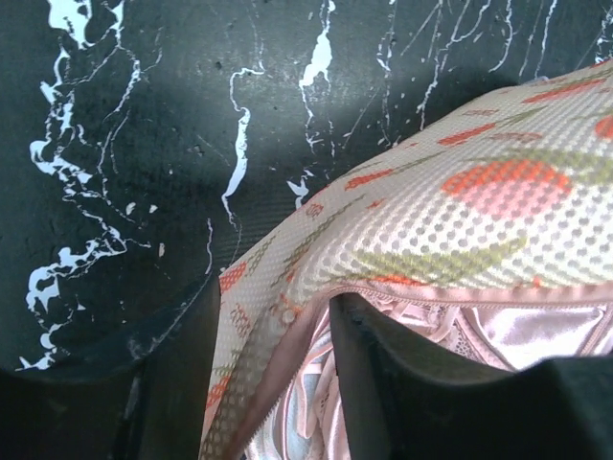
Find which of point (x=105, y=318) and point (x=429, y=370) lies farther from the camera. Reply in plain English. Between point (x=105, y=318) and point (x=429, y=370), the object deeper in the scene is point (x=105, y=318).
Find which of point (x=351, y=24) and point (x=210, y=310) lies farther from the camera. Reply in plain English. Between point (x=351, y=24) and point (x=210, y=310), the object deeper in the scene is point (x=351, y=24).
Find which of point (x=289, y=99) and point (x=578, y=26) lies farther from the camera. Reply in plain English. Between point (x=289, y=99) and point (x=578, y=26), the object deeper in the scene is point (x=578, y=26).
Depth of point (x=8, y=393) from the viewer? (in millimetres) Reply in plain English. Point (x=8, y=393) lies at roughly 39 millimeters from the camera.
